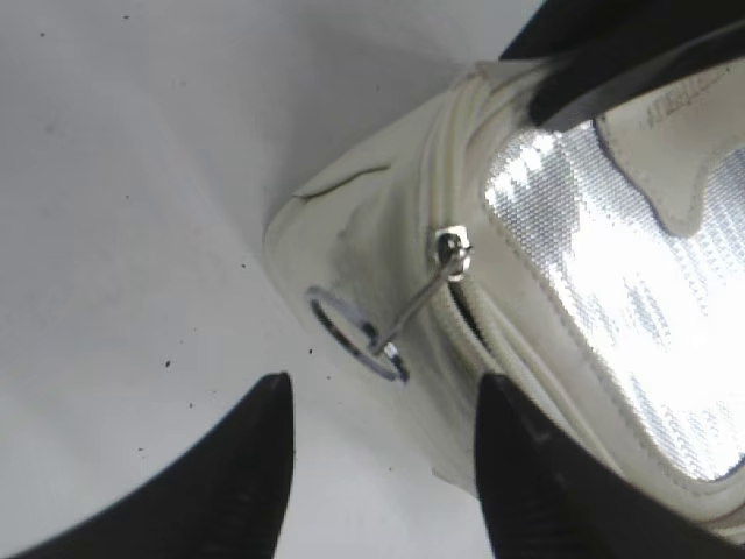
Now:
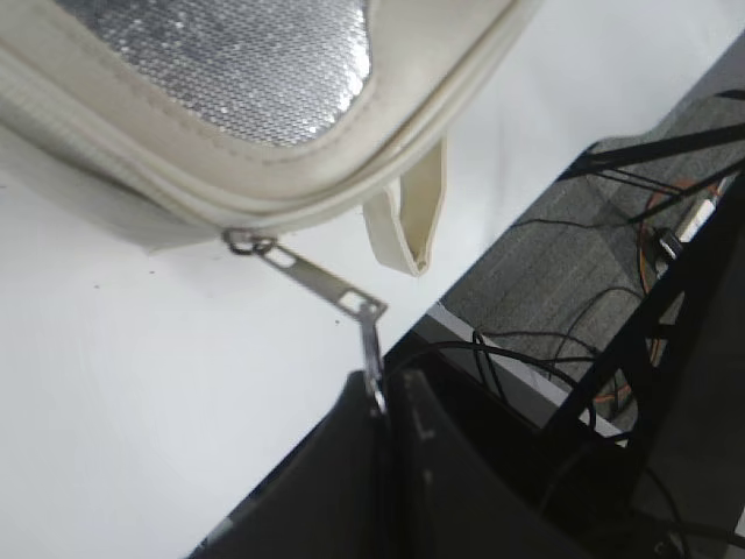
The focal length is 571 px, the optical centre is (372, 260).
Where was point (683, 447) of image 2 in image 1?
out of view
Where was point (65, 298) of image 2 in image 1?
[360, 461]
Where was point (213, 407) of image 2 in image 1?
out of view
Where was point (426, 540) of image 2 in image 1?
on the gripper
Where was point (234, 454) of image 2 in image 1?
out of view
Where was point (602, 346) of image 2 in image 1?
hidden
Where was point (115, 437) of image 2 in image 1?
out of view
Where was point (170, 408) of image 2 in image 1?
out of view
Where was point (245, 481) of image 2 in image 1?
out of view
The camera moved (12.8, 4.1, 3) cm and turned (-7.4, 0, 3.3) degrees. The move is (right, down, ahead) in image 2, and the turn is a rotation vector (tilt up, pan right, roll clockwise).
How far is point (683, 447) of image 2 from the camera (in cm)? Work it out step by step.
Match in image 1: out of view, so can't triangulate
Depth by eye ≈ 48.5 cm
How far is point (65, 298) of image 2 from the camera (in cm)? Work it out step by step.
Match in image 1: (360, 461)
Lens distortion: small
Without the rotation = (360, 461) rotated by (7.4, 0, -3.3) degrees = (370, 382)
Shift in x = 370 − 65 = 305 px
Pixels from centre = 370 − 372 = -2 px
Depth = (focal length × move right − pixels from centre × move ahead) ÷ shift = (571 × 12.8 − (-2) × 3) ÷ 305 = (7308.8 − (-6)) ÷ 305 = 7314.8 ÷ 305 = 24.0 cm
